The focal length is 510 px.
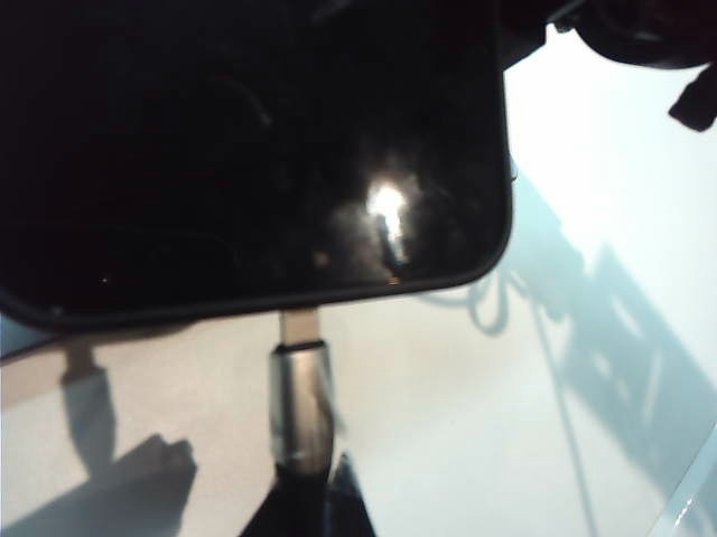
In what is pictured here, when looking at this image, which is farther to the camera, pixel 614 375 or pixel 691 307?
pixel 691 307

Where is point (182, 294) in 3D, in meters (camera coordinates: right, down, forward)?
(-0.026, 0.004, 0.072)

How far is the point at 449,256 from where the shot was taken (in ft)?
0.274

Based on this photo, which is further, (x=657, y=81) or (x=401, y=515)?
(x=657, y=81)

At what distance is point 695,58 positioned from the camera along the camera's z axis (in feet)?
0.372

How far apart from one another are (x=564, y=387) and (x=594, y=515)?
0.061 metres

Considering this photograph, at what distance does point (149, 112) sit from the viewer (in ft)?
0.231

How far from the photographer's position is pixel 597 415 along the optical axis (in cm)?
26.8

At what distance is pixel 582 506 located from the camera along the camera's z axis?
0.794 ft

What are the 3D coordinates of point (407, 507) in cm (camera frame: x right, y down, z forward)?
(1.4, 8.7, 18.7)

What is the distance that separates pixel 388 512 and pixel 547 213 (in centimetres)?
18.9

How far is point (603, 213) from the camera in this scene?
32.8cm

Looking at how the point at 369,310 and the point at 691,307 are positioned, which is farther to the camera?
the point at 691,307

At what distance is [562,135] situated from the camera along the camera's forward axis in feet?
1.072

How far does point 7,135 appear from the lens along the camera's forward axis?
64 millimetres

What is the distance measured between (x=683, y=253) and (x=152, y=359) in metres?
0.379

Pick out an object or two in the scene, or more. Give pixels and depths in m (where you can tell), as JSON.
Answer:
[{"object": "charging cable", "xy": [299, 404]}, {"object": "phone", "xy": [247, 157], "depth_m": 0.075}]

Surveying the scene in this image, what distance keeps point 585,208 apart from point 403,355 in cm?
18.0
